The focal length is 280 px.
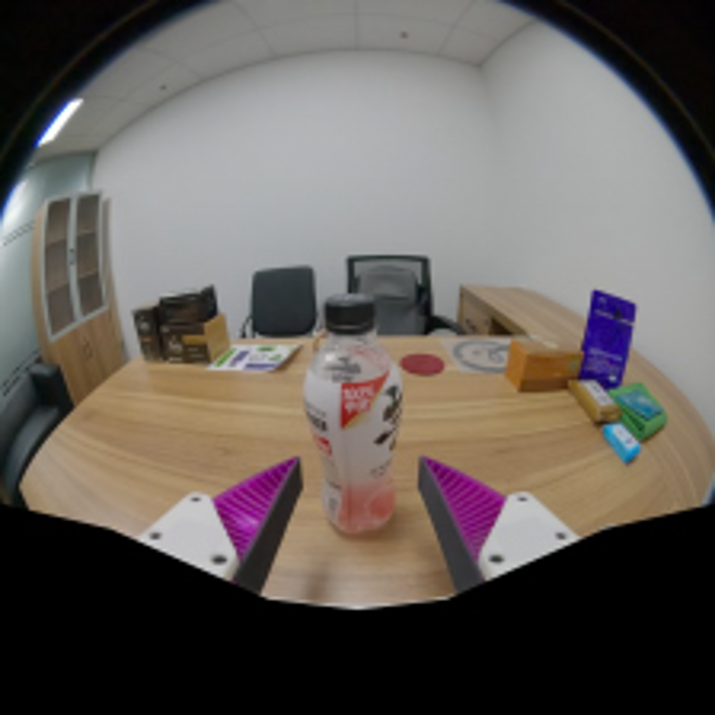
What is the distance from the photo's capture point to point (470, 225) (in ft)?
5.079

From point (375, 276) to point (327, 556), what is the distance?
1.177 m

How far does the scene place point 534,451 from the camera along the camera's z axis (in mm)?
298

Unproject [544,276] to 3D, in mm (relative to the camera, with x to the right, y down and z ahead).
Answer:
(992, -429, 1197)

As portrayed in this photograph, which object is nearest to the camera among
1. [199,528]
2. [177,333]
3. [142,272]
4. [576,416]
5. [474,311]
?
[199,528]

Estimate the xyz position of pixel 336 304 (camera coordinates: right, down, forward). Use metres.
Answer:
(-0.012, -0.028, 0.151)

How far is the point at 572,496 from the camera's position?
21.5 centimetres

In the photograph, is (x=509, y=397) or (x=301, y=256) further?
(x=301, y=256)

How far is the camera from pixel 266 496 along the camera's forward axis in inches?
4.44

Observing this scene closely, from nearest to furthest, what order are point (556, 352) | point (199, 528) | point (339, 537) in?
1. point (199, 528)
2. point (339, 537)
3. point (556, 352)

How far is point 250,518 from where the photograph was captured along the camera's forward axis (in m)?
0.093

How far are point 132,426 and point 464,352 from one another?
0.686 metres

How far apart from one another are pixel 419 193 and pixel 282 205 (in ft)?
2.821

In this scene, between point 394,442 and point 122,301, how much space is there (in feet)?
8.786

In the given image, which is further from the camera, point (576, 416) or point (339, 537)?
point (576, 416)

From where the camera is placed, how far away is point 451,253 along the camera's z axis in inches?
64.32

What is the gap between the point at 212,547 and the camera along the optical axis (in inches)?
2.51

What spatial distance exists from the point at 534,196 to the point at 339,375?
5.392 ft

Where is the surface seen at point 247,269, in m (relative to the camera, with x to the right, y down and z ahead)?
(-0.736, -0.578, 1.695)

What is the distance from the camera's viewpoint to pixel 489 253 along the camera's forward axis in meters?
1.617

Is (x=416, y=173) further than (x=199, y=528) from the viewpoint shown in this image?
Yes

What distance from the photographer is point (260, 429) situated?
373mm

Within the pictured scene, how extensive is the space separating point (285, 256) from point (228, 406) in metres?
1.457
